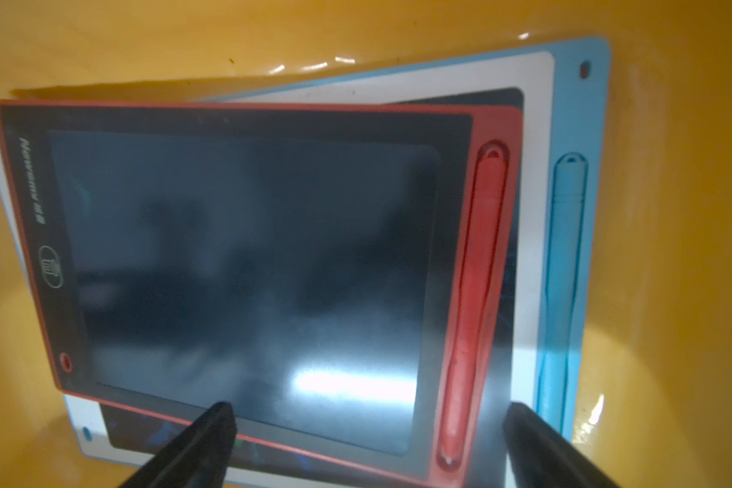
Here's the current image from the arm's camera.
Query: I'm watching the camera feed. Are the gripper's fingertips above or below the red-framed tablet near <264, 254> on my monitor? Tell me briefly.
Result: The gripper's fingertips appear below the red-framed tablet near <264, 254> in the 2D image.
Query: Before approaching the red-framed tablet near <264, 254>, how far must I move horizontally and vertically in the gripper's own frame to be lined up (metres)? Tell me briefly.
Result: It's 0.045 m to the left and 0.036 m up.
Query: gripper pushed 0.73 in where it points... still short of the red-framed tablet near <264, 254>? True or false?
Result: True.
